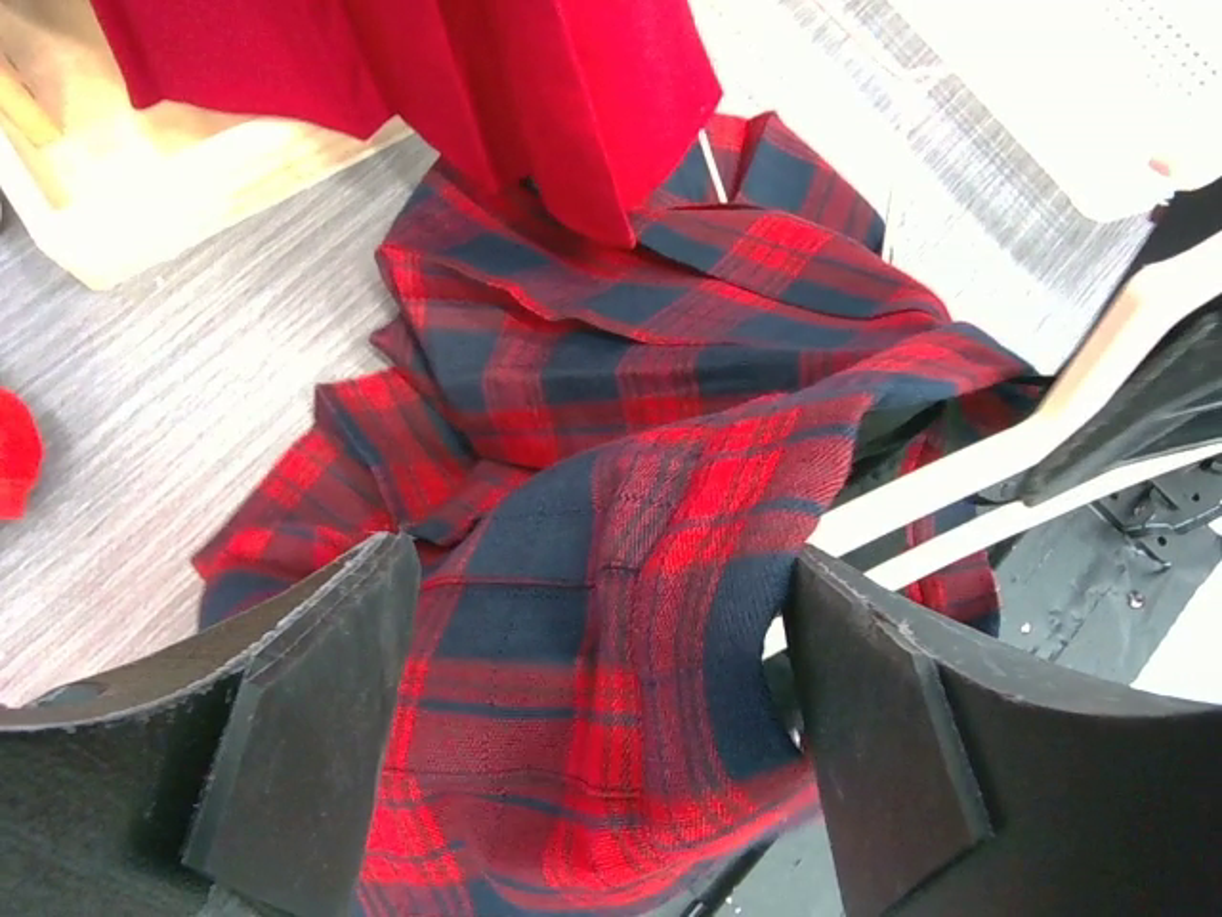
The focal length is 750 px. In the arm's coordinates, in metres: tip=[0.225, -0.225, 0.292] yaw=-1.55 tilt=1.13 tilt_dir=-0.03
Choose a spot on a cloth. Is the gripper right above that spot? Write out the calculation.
Cloth: pixel (545, 447)
Going straight down, the gripper lands at: (547, 620)
Gap right in the image: about -0.005 m
Gap up in the image: about 0.078 m
Image right, in the arm's axes = (cos(yaw), sin(yaw)) = (cos(-1.55), sin(-1.55)) = (0.021, -1.000)
Image up, in the arm's axes = (-sin(yaw), cos(yaw)) = (1.000, 0.021)
Move = gap right * image right + gap up * image up = -0.005 * (0.021, -1.000) + 0.078 * (1.000, 0.021) = (0.078, 0.007) m
New position = tip + move = (0.225, -0.225) + (0.078, 0.007) = (0.303, -0.218) m
Length of the move = sqrt(0.078^2 + 0.007^2) = 0.078 m
Lined up (within 0.02 m)? 0.078 >= 0.02, so no
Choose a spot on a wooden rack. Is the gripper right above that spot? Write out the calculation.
Wooden rack: pixel (176, 163)
Going straight down, the gripper lands at: (547, 620)
Gap right in the image: about -0.201 m
Gap up in the image: about 0.231 m
Image right, in the arm's axes = (cos(yaw), sin(yaw)) = (cos(-1.55), sin(-1.55)) = (0.021, -1.000)
Image up, in the arm's axes = (-sin(yaw), cos(yaw)) = (1.000, 0.021)
Move = gap right * image right + gap up * image up = -0.201 * (0.021, -1.000) + 0.231 * (1.000, 0.021) = (0.227, 0.206) m
New position = tip + move = (0.225, -0.225) + (0.227, 0.206) = (0.452, -0.019) m
Length of the move = sqrt(0.227^2 + 0.206^2) = 0.307 m
Lined up (within 0.02 m)? 0.307 >= 0.02, so no
